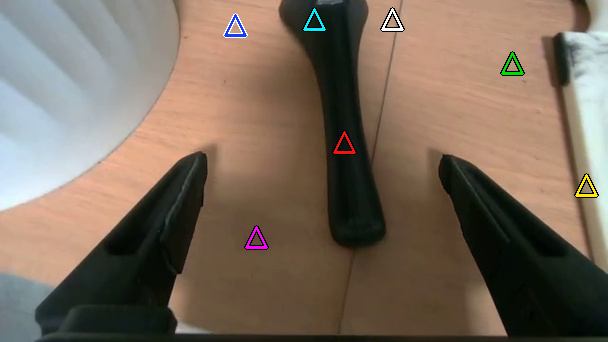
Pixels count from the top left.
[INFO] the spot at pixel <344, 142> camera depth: 13.5 cm.
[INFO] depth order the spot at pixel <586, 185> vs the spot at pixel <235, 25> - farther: The spot at pixel <235, 25>.
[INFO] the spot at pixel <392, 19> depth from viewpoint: 16.6 cm.
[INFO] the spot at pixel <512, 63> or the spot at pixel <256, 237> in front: The spot at pixel <256, 237>.
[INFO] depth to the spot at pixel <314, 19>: 15.0 cm.
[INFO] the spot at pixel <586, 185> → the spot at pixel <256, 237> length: 14.2 cm.
